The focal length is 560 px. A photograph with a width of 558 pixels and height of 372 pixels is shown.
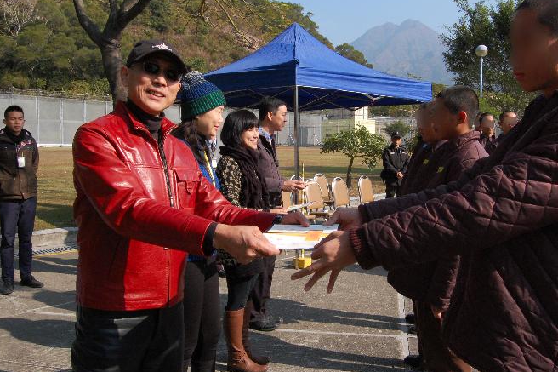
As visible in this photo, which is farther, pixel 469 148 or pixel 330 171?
pixel 330 171

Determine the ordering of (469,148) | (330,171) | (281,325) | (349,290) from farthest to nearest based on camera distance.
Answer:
(330,171), (349,290), (281,325), (469,148)

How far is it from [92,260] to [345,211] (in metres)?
0.98

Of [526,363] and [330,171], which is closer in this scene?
[526,363]

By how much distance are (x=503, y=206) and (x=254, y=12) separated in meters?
9.49

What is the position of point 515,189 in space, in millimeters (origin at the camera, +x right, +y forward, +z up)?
(711, 1674, -10)

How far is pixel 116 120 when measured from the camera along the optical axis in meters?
2.22

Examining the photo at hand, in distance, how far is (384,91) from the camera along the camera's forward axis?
31.1 feet

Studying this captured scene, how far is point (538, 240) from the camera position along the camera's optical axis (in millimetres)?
1724

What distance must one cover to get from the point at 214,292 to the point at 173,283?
108 cm

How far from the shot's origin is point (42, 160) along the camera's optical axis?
87.8ft

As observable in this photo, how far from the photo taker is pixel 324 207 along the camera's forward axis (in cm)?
1135

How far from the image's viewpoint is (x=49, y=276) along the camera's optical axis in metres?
7.20

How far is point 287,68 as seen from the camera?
825 centimetres

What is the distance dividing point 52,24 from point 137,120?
7529 cm

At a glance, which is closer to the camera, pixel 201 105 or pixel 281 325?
pixel 201 105

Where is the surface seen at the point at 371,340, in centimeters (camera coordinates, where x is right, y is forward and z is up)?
(81, 493, -135)

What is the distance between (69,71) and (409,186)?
6532 centimetres

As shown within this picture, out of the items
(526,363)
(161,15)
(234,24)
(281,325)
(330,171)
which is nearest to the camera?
(526,363)

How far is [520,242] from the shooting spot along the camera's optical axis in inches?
69.2

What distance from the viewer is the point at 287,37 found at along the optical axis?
9.42m

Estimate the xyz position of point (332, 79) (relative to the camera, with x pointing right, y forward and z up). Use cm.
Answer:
(83, 873, 166)

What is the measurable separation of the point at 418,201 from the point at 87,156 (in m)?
1.24
